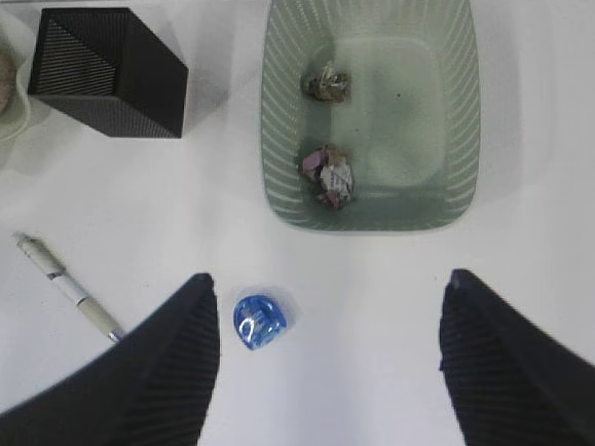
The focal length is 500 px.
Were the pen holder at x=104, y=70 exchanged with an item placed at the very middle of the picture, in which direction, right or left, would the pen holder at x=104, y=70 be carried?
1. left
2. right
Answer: 2.
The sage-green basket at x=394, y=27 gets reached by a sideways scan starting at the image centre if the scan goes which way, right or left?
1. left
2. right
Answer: 2.
